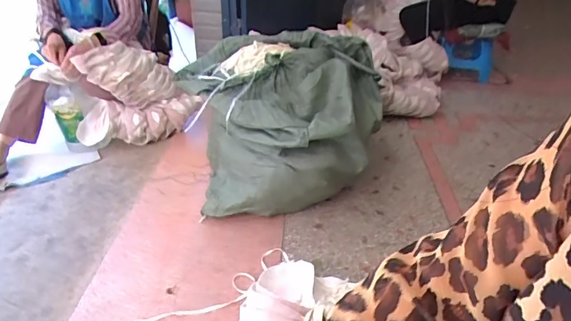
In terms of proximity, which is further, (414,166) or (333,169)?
(414,166)

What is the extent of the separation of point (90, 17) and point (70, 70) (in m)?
0.295

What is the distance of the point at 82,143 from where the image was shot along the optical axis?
5.482 ft

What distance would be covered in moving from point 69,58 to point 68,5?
32.1cm

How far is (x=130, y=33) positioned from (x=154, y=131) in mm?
398

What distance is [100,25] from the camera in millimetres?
1693

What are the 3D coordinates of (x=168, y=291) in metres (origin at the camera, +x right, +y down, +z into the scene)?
(-0.312, 0.348, 1.098)

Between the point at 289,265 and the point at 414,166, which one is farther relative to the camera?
the point at 414,166

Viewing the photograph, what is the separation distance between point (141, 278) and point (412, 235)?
0.814 m

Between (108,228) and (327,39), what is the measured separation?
3.221 ft

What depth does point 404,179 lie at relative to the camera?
1589 millimetres

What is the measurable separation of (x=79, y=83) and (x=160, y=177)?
1.500ft

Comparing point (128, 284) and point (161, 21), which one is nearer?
point (128, 284)

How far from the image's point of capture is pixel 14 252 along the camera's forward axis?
125.2 cm

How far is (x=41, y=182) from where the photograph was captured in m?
1.565

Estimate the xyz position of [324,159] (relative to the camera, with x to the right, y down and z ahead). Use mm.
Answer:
(119, -3, 1246)

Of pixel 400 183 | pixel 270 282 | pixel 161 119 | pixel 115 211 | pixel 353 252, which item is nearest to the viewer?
pixel 270 282

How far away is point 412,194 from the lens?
148.3 cm

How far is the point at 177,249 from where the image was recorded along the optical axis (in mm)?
1216

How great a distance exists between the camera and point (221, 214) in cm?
130.8

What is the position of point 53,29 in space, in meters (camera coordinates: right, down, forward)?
(-0.902, -0.507, 1.598)

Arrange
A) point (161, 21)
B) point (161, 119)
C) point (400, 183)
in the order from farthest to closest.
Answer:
point (161, 21) > point (161, 119) > point (400, 183)

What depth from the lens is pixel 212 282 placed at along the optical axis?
1.142 m
